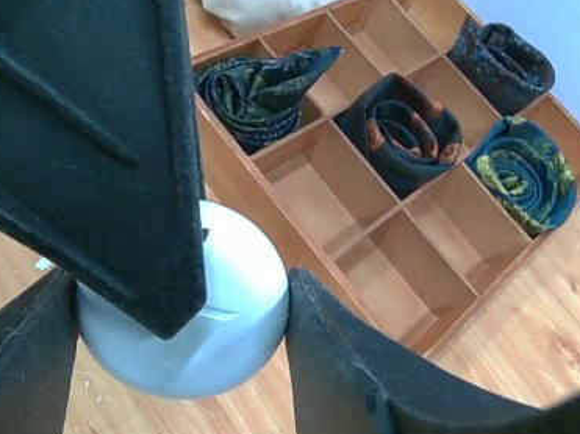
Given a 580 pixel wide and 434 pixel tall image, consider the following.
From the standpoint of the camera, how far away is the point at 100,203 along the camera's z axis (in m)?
0.104

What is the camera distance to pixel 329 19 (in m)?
0.520

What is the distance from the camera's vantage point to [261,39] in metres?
0.466

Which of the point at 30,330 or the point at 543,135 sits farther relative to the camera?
the point at 543,135

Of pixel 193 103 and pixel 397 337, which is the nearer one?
pixel 193 103

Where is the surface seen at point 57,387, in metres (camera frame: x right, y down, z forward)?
(-0.047, 0.035, 0.119)

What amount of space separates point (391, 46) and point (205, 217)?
498mm

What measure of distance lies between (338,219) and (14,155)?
1.270 ft

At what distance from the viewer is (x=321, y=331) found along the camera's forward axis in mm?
106

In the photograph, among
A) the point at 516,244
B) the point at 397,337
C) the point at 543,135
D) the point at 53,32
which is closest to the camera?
the point at 53,32

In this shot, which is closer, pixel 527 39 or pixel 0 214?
pixel 0 214

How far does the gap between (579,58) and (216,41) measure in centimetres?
34.7

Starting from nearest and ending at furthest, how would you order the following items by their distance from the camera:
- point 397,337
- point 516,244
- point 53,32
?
point 53,32 → point 397,337 → point 516,244

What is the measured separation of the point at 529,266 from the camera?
21.75 inches

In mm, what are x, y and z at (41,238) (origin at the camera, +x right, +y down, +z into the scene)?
(-43, 4, 102)

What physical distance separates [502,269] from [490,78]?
176mm

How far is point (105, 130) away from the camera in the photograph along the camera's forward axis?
0.100m

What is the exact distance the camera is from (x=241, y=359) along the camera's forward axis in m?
0.134

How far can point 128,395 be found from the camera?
345 mm

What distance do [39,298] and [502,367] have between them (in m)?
0.435

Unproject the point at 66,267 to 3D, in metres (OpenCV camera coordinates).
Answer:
(-0.041, 0.009, 0.107)

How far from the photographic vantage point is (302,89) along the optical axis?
0.412m

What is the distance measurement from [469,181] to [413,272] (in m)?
0.091
